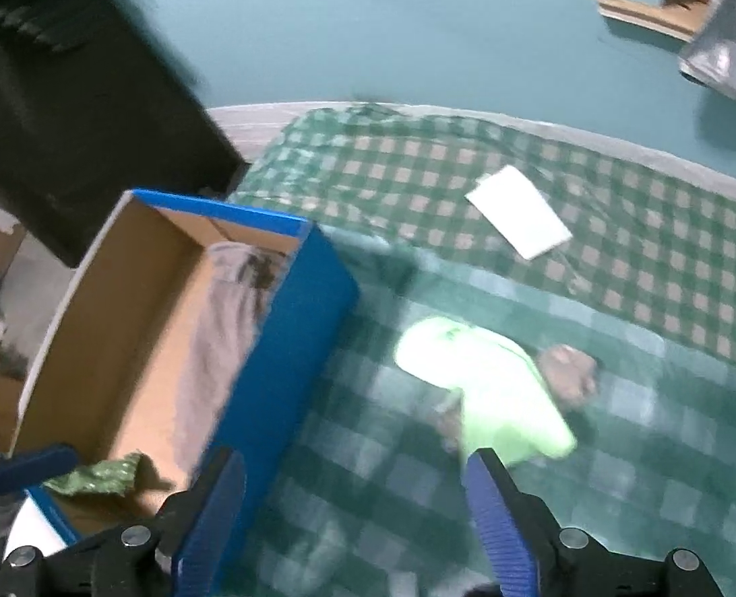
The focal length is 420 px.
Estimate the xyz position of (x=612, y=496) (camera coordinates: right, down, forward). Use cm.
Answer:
(18.2, 13.8, 24.0)

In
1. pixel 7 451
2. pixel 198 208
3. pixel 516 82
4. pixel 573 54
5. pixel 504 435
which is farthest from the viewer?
pixel 7 451

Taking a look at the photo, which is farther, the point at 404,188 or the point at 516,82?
the point at 404,188

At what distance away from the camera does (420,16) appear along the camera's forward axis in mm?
623

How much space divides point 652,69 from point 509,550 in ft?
2.515

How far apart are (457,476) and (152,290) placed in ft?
1.170

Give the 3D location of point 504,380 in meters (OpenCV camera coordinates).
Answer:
(0.088, 0.051, 0.253)

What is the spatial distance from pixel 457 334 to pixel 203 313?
0.210 m

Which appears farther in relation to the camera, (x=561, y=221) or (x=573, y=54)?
(x=561, y=221)

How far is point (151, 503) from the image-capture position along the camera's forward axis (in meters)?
0.327

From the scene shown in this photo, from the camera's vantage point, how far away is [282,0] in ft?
2.169

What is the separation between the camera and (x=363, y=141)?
909mm

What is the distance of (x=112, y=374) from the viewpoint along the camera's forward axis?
1.254 ft

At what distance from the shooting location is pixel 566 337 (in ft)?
0.985

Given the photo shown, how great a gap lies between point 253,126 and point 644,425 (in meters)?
1.175

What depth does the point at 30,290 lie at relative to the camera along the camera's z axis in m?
1.766

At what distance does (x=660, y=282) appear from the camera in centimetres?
61.1

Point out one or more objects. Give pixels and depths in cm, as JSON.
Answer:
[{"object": "green checked blanket", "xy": [675, 453], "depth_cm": 23.7}]
